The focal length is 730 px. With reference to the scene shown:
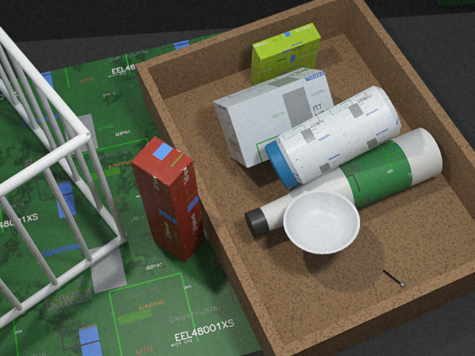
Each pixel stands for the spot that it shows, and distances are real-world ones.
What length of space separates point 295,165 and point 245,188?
0.112m

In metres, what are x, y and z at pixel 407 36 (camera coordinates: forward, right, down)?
(0.991, 0.231, -0.193)

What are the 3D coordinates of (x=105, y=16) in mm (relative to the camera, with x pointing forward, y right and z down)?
(2237, -408, -497)

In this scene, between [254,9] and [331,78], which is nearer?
[331,78]

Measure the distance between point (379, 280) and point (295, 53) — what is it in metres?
0.297

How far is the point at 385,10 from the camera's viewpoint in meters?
2.220

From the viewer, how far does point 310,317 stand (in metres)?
0.791

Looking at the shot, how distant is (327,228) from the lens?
0.793 m

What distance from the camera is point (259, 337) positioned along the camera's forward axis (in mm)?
760

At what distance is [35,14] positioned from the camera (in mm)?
2249

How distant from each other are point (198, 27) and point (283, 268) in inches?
59.23

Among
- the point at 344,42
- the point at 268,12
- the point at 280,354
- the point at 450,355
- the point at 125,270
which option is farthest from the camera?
the point at 268,12

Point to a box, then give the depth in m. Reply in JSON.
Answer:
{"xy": [170, 197], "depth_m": 0.697}

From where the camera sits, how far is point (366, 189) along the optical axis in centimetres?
81.2

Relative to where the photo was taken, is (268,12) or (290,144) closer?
(290,144)

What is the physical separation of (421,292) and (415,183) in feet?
0.527

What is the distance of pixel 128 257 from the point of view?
0.835 m

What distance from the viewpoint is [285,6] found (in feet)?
7.347
